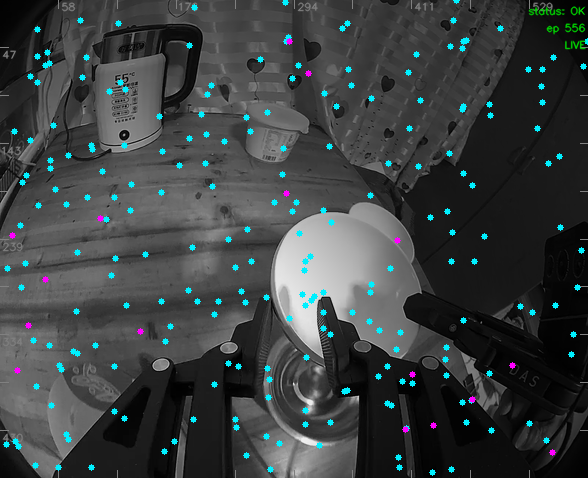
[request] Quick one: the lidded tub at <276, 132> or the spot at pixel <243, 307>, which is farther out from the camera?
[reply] The lidded tub at <276, 132>.
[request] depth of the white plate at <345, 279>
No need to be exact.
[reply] Around 174 mm.
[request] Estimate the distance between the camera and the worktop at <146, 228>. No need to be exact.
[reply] Around 245 mm.
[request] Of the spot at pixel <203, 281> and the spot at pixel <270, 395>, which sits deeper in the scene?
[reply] The spot at pixel <203, 281>.
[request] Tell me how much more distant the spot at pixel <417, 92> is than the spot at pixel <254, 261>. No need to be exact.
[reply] Around 322 mm.
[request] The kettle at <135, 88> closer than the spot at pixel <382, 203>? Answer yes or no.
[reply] Yes.
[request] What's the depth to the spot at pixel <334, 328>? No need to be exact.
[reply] Around 91 mm.
